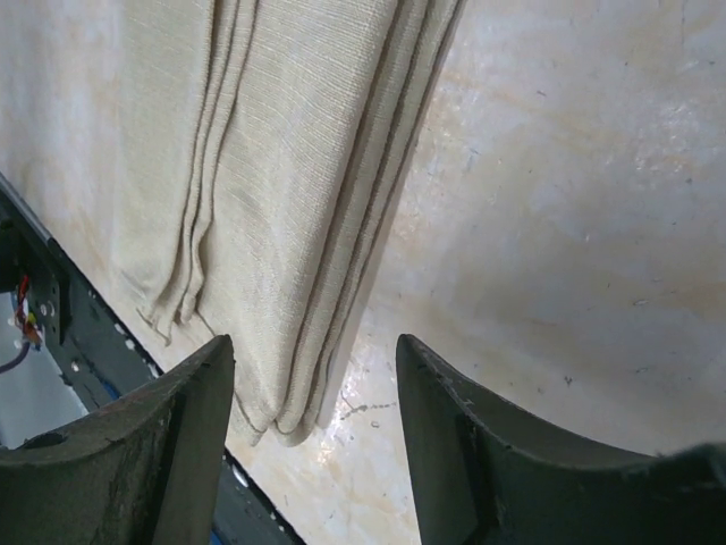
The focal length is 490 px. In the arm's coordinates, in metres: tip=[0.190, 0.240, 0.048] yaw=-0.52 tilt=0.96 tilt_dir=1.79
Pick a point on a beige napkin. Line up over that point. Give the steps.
Beige napkin: pixel (272, 85)
Spot straight below the gripper: (386, 318)
Error right in the picture ~ -0.054 m
Error up in the picture ~ 0.083 m
Picture right, in the arm's axes = (cos(yaw), sin(yaw)) = (cos(-0.52), sin(-0.52)) = (0.868, -0.497)
Picture up, in the arm's axes = (-sin(yaw), cos(yaw)) = (0.497, 0.868)
Move = error right * picture right + error up * picture up = -0.054 * (0.868, -0.497) + 0.083 * (0.497, 0.868) = (-0.006, 0.099) m
Target = tip + move = (0.190, 0.240) + (-0.006, 0.099) = (0.184, 0.339) m
Distance to move = sqrt((-0.006)**2 + 0.099**2) = 0.099 m
Lined up to begin with (within 0.02 m)? 0.099 >= 0.02, so no
